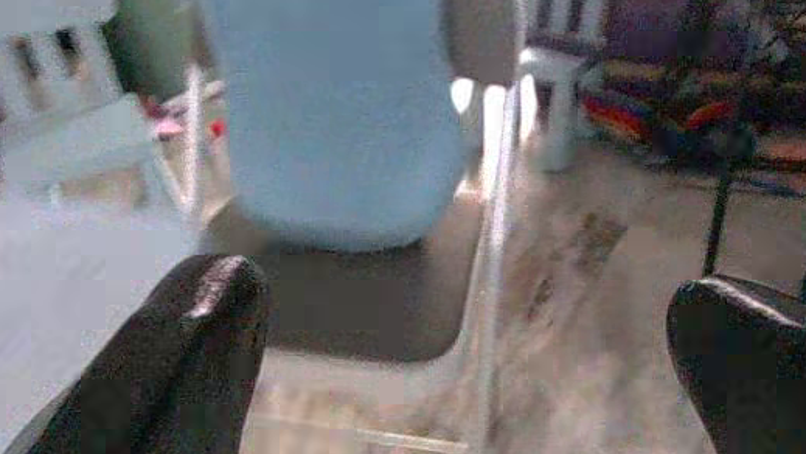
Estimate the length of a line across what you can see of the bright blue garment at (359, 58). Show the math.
True span ~ 24.6 cm
Edge pixels: (223, 74), (442, 49)
Apparent span = sqrt((442 - 223)**2 + (74 - 49)**2) = 220 px
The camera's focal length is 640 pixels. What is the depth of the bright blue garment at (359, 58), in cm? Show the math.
Distance from the camera = focal length * true span / apparent span = 640 * 24.6 / 220 = 71.6 cm
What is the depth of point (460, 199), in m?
0.861
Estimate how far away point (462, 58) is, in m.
0.751
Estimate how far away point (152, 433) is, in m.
0.063
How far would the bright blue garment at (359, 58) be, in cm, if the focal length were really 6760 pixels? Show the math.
Distance from the camera = focal length * true span / apparent span = 6760 * 24.6 / 220 = 755.9 cm
